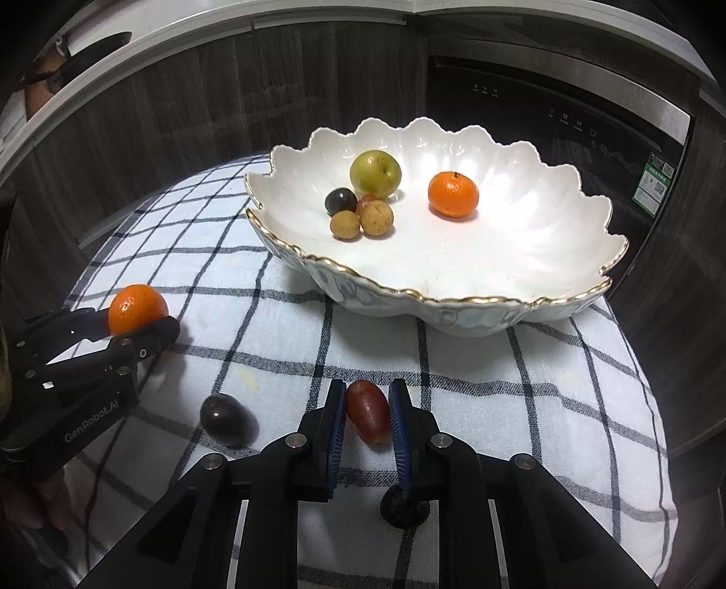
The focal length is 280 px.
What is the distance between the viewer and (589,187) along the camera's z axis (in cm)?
30.4

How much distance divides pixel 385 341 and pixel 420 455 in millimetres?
95

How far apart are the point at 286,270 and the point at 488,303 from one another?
157mm

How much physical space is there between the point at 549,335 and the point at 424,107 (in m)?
0.691

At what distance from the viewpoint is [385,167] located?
0.744ft

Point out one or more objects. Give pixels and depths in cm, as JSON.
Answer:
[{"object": "loose dark grape", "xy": [223, 419], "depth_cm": 11.3}, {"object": "red grape", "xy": [369, 418], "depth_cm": 10.9}, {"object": "small dark berry", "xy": [403, 509], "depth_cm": 9.3}, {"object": "built-in appliance", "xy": [567, 118], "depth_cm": 27.1}, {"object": "green round fruit", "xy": [375, 173], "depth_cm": 22.6}]

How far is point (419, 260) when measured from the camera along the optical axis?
0.198 metres

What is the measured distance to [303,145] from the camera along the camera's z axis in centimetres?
58.0

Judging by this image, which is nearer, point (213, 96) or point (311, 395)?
point (311, 395)

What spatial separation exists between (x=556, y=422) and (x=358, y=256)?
0.560 ft

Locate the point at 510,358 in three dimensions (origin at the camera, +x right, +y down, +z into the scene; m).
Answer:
(0.085, 0.027, 0.149)

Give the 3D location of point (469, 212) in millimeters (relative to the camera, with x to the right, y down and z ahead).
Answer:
(90, -88, 223)

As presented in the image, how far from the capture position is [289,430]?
13.1 centimetres

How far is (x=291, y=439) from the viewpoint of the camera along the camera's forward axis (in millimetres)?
76

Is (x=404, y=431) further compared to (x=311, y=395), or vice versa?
(x=311, y=395)

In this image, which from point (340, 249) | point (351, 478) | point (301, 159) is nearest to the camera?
point (351, 478)

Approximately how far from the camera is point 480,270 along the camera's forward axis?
189mm

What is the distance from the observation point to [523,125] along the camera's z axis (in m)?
0.361
